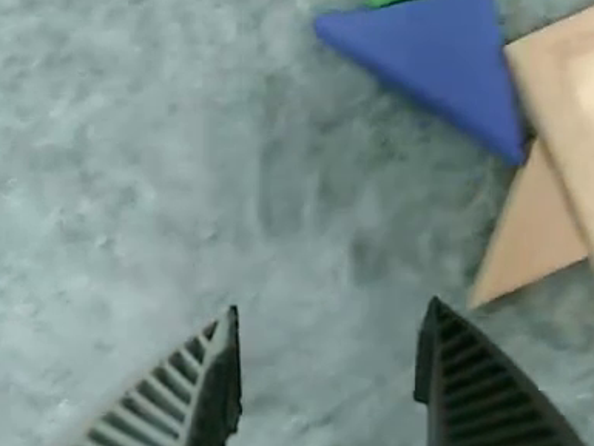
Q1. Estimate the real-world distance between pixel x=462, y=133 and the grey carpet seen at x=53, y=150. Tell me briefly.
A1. Roughly 0.116 m in a straight line.

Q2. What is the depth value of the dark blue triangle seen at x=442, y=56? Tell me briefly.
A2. That's 0.189 m.

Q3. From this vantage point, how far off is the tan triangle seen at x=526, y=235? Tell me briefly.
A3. The camera is 0.187 m from the tan triangle seen at x=526, y=235.

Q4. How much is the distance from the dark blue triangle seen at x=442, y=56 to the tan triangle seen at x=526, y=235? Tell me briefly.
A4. 0.053 m or so.

